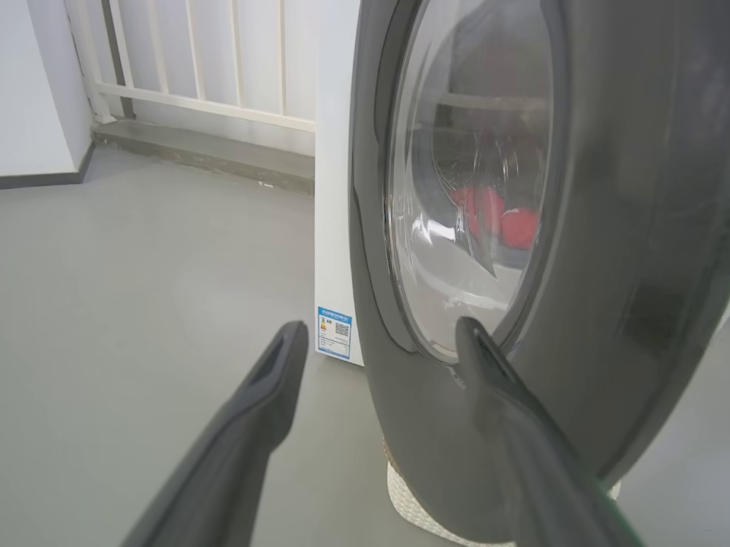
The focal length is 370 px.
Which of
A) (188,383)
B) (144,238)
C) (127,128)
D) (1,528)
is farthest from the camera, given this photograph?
(127,128)

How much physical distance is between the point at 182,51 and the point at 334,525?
4.248ft

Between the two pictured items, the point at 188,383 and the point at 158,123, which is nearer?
the point at 188,383

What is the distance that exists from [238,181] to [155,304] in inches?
23.70

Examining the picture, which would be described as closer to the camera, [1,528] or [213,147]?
[1,528]

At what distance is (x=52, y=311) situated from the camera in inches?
27.18

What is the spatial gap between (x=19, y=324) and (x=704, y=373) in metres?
1.473

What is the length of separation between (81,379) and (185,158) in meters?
0.831

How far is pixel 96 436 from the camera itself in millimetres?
517

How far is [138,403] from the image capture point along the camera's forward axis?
0.568 meters

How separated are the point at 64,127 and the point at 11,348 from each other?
26.48 inches

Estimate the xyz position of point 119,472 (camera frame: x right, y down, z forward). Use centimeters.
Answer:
(-32.0, 26.0, 48.2)

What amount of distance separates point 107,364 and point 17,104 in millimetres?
772

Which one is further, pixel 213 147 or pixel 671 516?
pixel 213 147

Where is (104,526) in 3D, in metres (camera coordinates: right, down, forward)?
(-0.309, 0.300, 0.431)

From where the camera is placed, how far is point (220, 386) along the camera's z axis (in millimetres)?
612

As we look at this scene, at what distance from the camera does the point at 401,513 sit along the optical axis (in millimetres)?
489

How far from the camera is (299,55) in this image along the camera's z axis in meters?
1.037

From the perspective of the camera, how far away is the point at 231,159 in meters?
1.168

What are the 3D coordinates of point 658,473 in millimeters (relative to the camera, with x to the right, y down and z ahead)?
(534, 365, 598)

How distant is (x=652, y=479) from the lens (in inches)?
23.05

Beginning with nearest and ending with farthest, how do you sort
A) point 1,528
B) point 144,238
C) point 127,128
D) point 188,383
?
point 1,528
point 188,383
point 144,238
point 127,128

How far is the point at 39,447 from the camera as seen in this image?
49.2cm
